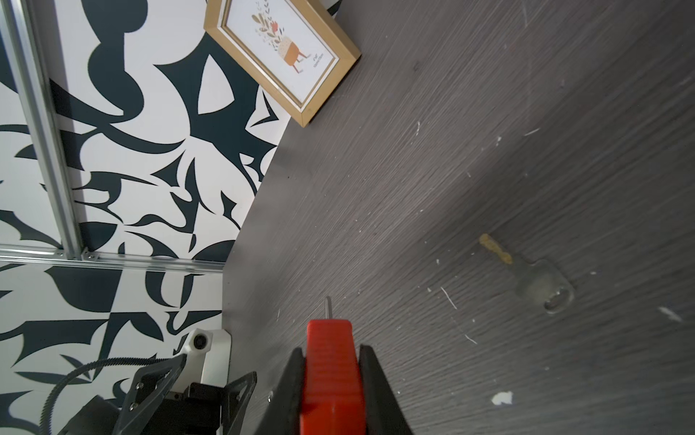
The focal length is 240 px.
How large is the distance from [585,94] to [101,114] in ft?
2.288

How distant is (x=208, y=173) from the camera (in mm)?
630

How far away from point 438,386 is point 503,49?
221 mm

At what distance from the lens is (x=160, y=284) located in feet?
2.631

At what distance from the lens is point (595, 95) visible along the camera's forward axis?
124 mm

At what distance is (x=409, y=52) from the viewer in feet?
0.794

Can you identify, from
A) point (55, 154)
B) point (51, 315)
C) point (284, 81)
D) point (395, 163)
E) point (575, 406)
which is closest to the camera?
point (575, 406)

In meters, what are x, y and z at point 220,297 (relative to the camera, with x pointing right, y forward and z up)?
(-0.399, 0.872, -0.258)

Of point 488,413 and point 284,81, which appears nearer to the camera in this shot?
point 488,413

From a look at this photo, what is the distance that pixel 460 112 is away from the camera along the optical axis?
0.610ft

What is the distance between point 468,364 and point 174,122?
62.7 centimetres

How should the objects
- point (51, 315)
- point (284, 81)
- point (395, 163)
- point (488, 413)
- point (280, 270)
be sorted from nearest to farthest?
point (488, 413)
point (395, 163)
point (284, 81)
point (280, 270)
point (51, 315)

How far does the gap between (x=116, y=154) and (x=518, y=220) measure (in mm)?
725

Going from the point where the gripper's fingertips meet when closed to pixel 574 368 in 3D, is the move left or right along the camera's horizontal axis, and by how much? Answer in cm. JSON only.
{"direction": "right", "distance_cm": 11.7}

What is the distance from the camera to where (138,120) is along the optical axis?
1.648 feet

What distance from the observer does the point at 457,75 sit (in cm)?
19.3

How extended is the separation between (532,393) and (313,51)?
1.256 feet

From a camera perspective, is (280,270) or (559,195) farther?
(280,270)

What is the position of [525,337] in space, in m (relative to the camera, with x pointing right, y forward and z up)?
(0.106, 0.133, -0.060)

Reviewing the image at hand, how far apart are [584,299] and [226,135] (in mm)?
621

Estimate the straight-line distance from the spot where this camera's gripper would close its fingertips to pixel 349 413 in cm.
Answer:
3.4

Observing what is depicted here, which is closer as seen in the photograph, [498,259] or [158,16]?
[498,259]

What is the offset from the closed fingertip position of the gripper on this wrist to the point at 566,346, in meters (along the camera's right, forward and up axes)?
(0.116, 0.025, -0.007)

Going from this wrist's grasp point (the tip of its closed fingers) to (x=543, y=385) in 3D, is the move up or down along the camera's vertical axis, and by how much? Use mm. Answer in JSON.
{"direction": "down", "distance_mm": 28}

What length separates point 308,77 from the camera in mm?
356

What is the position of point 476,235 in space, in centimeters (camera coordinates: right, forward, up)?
(9.7, 16.2, -1.0)

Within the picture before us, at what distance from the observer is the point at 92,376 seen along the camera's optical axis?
0.601 m
